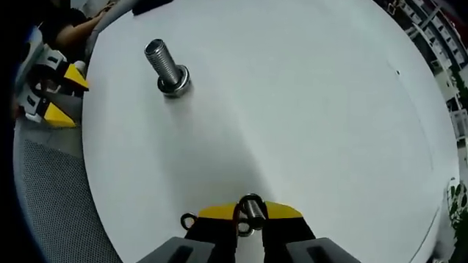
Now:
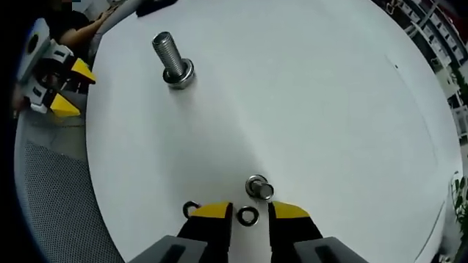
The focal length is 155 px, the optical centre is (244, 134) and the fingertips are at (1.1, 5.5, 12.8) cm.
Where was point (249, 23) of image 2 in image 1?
[249, 23]
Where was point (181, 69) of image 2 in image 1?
[177, 77]
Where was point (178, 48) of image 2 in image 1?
[172, 55]
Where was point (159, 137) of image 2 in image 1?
[155, 147]
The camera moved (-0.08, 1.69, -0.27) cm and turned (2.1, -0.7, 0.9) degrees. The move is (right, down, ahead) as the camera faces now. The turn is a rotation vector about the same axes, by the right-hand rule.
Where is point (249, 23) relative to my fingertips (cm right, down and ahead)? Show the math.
Same point in image 1: (249, 23)
Lens distortion: too large to triangulate
Depth ≈ 20.0 cm
Right of the camera ≈ 0.8 cm
Down from the camera ≈ -17.7 cm
From the fingertips = (right, down, depth) − fingertips = (0.8, -17.7, 20.0) − (1.1, 5.5, 12.8) = (-0.3, -23.2, 7.2) cm
Between the fingers? no
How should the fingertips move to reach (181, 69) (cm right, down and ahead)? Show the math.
Same point in image 1: (177, 77)
Lens distortion: too large to triangulate
Depth ≈ 14.1 cm
Right of the camera ≈ -6.5 cm
Down from the camera ≈ -6.7 cm
From the fingertips = (right, down, depth) − fingertips = (-6.5, -6.7, 14.1) − (1.1, 5.5, 12.8) = (-7.6, -12.2, 1.3) cm
Between the fingers? no
